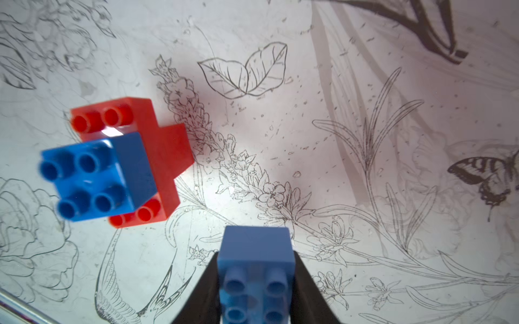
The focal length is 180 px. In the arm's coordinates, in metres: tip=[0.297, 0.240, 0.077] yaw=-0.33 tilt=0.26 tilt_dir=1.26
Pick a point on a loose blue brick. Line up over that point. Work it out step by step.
Loose blue brick: pixel (256, 266)
Where the gripper would land: (256, 263)
Gap right in the picture ≈ 0.000 m
Gap up in the picture ≈ 0.015 m
Picture right, in the arm's axes = (cos(yaw), sin(yaw)) = (cos(-0.33), sin(-0.33)) = (0.946, -0.324)
Picture up, in the arm's axes = (-sin(yaw), cos(yaw)) = (0.324, 0.946)
Move = gap right · picture right + gap up · picture up = 0.000 · (0.946, -0.324) + 0.015 · (0.324, 0.946) = (0.005, 0.014) m
Target = tip + move = (0.297, 0.240) + (0.005, 0.014) = (0.302, 0.254) m
Length of the move = √(0.005² + 0.014²) = 0.015 m
Lined up already (within 0.02 m)? 0.015 < 0.02, so yes
